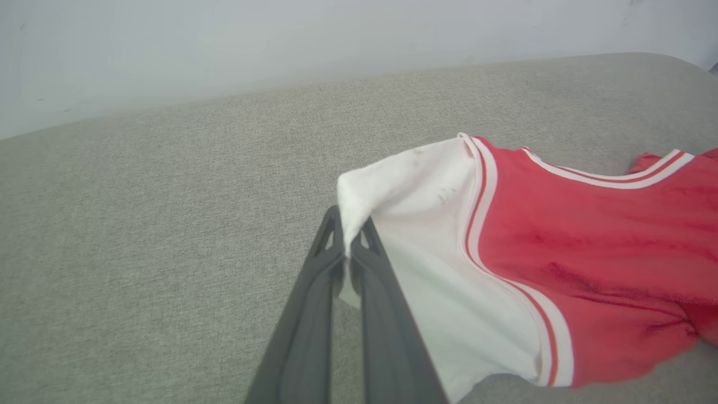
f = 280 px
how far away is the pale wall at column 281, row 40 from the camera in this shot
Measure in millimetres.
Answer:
441 millimetres.
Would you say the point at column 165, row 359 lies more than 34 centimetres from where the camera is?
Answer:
No.
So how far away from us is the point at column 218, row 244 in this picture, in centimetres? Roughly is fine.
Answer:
19 centimetres.
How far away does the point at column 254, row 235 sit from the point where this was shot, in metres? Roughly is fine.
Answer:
0.20 metres.
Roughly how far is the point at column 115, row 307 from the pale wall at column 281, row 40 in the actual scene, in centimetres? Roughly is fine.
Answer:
42 centimetres.
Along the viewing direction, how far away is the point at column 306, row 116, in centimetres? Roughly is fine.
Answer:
28 centimetres.
